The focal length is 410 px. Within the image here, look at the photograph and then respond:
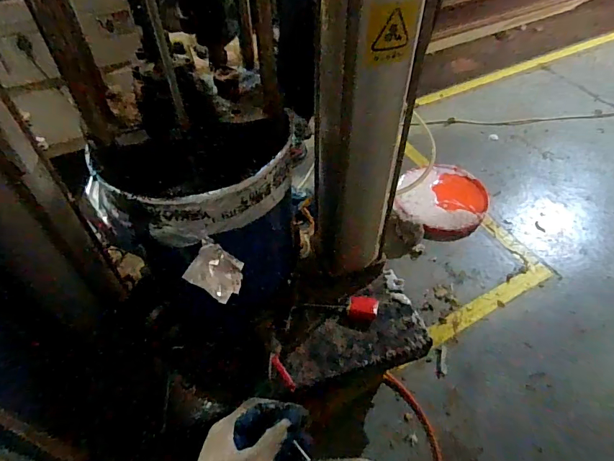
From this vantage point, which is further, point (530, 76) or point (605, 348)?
point (530, 76)

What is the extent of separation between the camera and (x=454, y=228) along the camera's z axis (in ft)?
3.923

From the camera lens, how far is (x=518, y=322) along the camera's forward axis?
104.4cm

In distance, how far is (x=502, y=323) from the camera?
1041mm

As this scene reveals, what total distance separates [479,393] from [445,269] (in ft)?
1.097

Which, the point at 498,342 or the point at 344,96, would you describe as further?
the point at 498,342

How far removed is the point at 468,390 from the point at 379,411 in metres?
0.213

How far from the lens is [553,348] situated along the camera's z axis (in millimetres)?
1004

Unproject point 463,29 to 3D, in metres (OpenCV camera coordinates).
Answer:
(0.698, -0.899, 1.824)

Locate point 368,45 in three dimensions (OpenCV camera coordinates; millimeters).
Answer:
(77, -232, 514)

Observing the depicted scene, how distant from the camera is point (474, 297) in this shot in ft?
3.547

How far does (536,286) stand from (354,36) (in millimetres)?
900

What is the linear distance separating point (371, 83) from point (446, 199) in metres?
0.819

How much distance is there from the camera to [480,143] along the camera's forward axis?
4.889ft

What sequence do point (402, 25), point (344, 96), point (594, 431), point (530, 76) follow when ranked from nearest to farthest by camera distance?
point (402, 25) < point (344, 96) < point (594, 431) < point (530, 76)

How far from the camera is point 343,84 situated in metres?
0.552

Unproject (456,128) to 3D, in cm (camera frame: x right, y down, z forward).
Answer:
(56.3, -38.5, 154.3)

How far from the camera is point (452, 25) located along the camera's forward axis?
181.9cm

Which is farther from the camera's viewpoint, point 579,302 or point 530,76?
point 530,76

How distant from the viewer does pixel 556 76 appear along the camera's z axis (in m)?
1.790

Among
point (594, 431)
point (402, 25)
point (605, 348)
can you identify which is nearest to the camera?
point (402, 25)

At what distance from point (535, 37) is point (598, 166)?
89.1cm

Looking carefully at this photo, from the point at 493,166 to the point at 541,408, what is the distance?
814 millimetres
